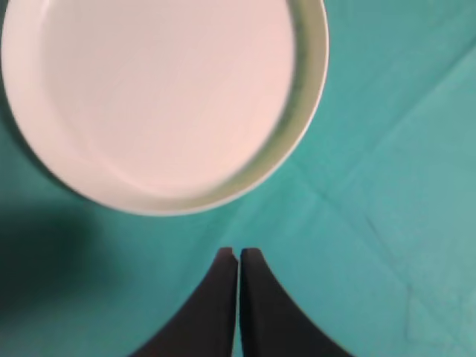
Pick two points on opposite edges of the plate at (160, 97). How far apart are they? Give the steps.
Physical size ≈ 18.2 cm
Opposite edges: (10, 107), (316, 107)
Apparent size = 316 − 10 = 306 px
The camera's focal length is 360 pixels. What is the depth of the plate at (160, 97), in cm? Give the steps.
Depth = focal length × physical size ÷ apparent size = 360 × 18.2 ÷ 306 = 21.4 cm
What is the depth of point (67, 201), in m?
0.233
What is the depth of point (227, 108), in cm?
23.4
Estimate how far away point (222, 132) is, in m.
0.233
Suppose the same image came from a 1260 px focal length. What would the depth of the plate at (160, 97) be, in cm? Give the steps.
Depth = focal length × physical size ÷ apparent size = 1260 × 18.2 ÷ 306 = 74.9 cm
